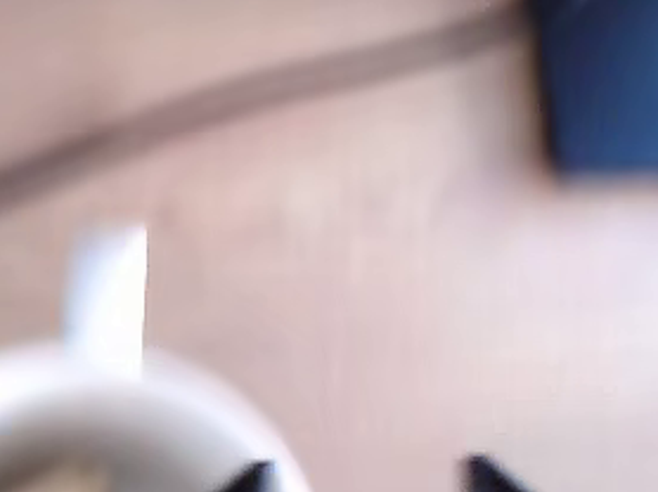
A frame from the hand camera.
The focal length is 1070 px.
For this image, is the point at [353, 10] less than 70 centimeters away from the camera? Return a boolean.

True

Say the depth of the point at [604, 22]. Give it in cm.

31.5 centimeters.

Does the point at [422, 173] lie beyond 50 centimeters of the camera? Return a boolean.

False

What's the length of the vector from the point at [640, 136] to the point at [181, 124]? Give it in cm.

12.9 centimeters.

So how far away from us is the point at [43, 327] in this picture? Give it in cm.

26.8 centimeters.

Measure the point at [197, 41] to the point at [353, 10], straight line. Give it in cm.

4.7 centimeters.

